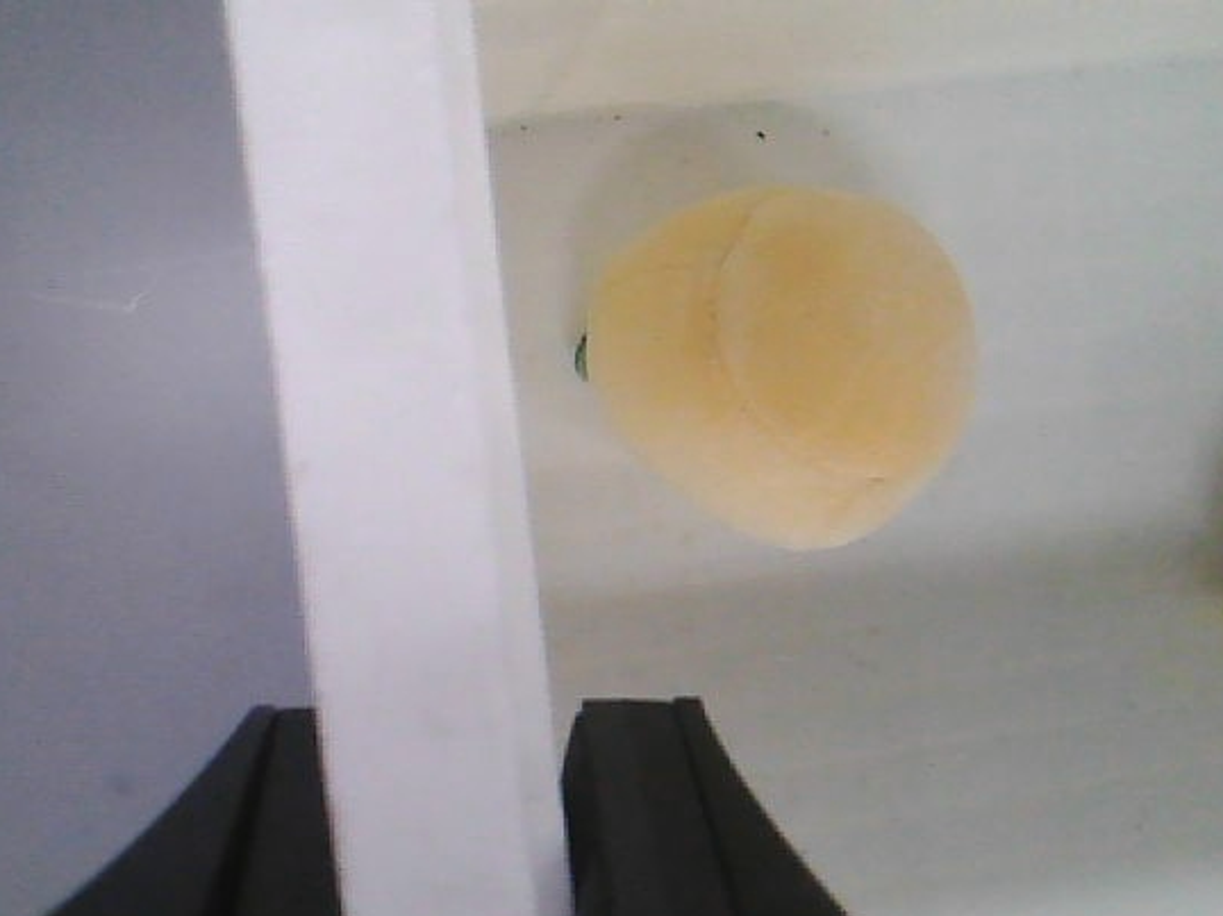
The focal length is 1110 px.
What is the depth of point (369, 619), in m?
0.079
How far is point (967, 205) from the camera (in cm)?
30.2
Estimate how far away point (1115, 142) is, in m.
0.313
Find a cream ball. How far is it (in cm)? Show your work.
Location: (785, 367)
Opposite edges: (661, 222), (921, 483)
Size in the image = √((921 − 661)² + (483 − 222)²) = 368 px
Actual size ≈ 8.2 cm
Depth = focal length × actual size ÷ size in the image = 1110 × 8.2 ÷ 368 = 24.7 cm
